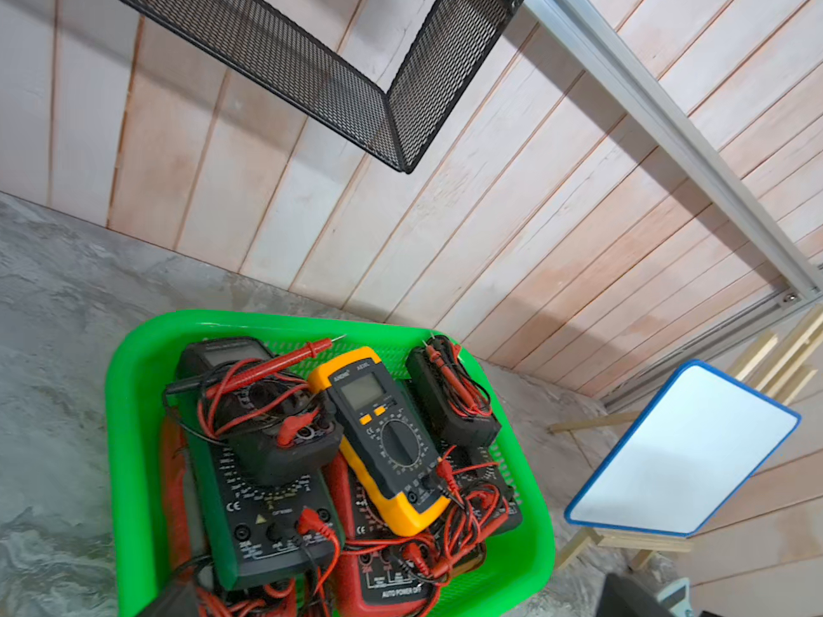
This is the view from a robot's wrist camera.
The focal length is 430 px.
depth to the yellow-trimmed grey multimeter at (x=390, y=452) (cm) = 32
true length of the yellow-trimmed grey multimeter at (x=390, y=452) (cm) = 14
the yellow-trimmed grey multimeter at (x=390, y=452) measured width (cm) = 7
